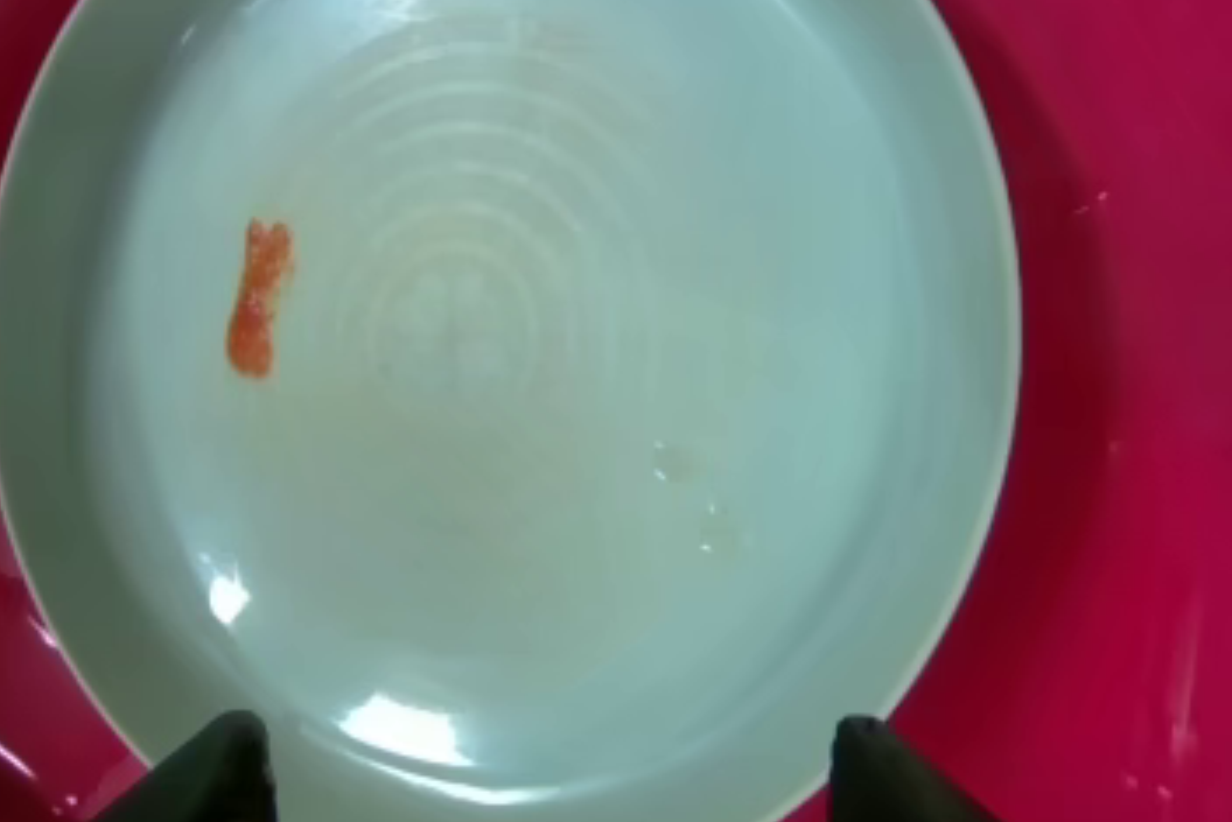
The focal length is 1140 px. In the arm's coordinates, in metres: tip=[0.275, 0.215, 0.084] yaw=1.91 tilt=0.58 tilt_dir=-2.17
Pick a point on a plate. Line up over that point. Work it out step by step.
Plate: at (502, 267)
Going straight down, the gripper lands at: (756, 592)
Offset right in the picture ≈ -0.045 m
Offset up in the picture ≈ 0.053 m
Picture right, in the arm's axes = (cos(yaw), sin(yaw)) = (cos(1.91), sin(1.91)) = (-0.333, 0.943)
Picture up, in the arm's axes = (-sin(yaw), cos(yaw)) = (-0.943, -0.333)
Move = offset right × picture right + offset up × picture up = -0.045 × (-0.333, 0.943) + 0.053 × (-0.943, -0.333) = (-0.035, -0.060) m
New position = tip + move = (0.275, 0.215) + (-0.035, -0.060) = (0.240, 0.155) m
Distance to move = √((-0.035)² + (-0.060)²) = 0.069 m
Lined up to begin with (within 0.02 m)? 0.069 ≥ 0.02, so no
